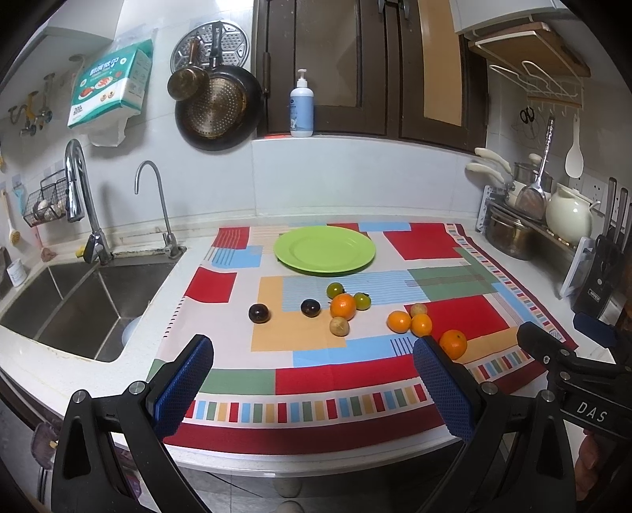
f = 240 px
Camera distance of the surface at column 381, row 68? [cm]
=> Depth: 49.0cm.
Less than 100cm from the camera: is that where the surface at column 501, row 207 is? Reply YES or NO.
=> YES.
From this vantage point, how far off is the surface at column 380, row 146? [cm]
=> Around 55.9cm.
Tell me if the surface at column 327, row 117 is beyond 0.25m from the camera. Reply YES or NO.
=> YES.
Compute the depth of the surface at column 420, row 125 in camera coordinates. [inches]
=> 23.0in or so.
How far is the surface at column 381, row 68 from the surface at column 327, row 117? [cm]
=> Best guess: 23.3cm.
